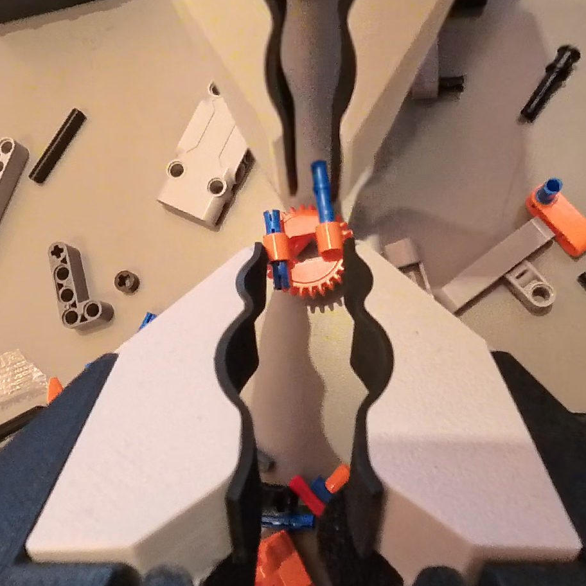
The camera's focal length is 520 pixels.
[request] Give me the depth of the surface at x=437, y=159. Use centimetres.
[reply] It's about 16.9 centimetres away.
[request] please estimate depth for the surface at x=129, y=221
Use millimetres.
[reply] I'd estimate 188 millimetres.
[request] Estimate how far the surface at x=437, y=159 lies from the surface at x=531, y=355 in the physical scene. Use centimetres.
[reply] They're about 6.9 centimetres apart.
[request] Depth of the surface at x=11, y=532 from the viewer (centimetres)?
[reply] Looks like 6.5 centimetres.
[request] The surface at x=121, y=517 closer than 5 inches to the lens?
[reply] yes
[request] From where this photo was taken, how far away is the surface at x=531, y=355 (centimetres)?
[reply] 15.3 centimetres or so.
